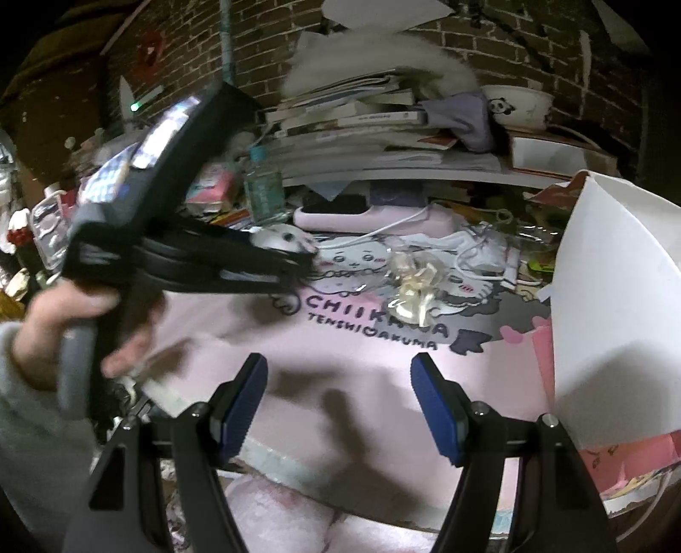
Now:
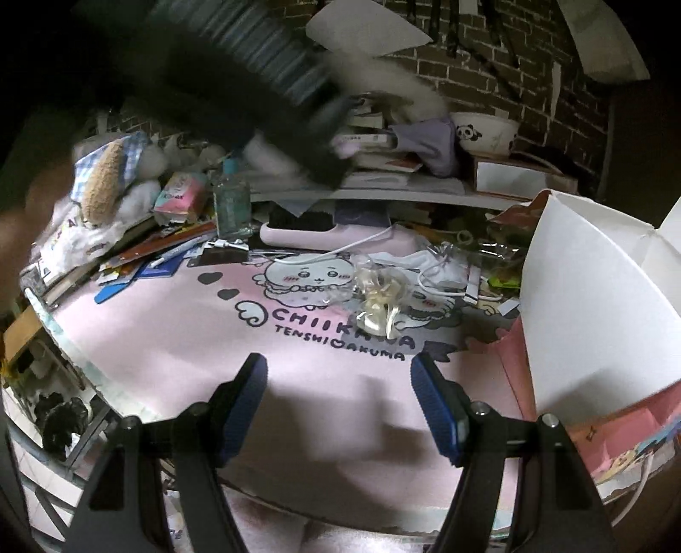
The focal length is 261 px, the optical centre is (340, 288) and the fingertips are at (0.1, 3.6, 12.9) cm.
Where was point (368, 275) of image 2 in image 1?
[403, 259]
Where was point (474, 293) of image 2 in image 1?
[513, 277]
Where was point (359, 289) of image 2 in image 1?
[393, 274]
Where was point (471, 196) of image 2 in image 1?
[507, 173]
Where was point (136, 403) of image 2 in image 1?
[169, 392]
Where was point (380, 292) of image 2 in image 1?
[414, 278]
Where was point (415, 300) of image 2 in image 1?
[451, 285]
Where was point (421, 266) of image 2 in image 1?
[459, 247]
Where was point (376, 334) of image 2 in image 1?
[409, 322]
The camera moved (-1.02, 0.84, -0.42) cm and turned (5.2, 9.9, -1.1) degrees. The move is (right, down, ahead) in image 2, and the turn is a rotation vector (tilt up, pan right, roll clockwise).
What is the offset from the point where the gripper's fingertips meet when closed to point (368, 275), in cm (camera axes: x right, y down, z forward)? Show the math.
Match in image 1: (403, 259)
Lens distortion: too large to triangulate
Estimated depth ≈ 25.7 cm
Right of the camera = (x − centre x) × depth ÷ focal length = (368 − 340) × 25.7 ÷ 261 = 2.8 cm
Down from the camera = (y − centre y) × depth ÷ focal length = (275 − 288) × 25.7 ÷ 261 = -1.3 cm
Offset = (right, down, depth) − fingertips = (2.8, -1.3, 25.7) − (0.1, 3.6, 12.9) = (2.7, -4.9, 12.8) cm
Between the fingers? no
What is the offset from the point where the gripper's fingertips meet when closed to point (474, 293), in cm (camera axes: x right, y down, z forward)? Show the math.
Match in image 1: (513, 277)
Lens distortion: too large to triangulate
Estimated depth ≈ 24.7 cm
Right of the camera ≈ 14.0 cm
Down from the camera ≈ 0.5 cm
Offset = (right, down, depth) − fingertips = (14.0, 0.5, 24.7) − (0.1, 3.6, 12.9) = (13.9, -3.1, 11.8) cm
Between the fingers? no
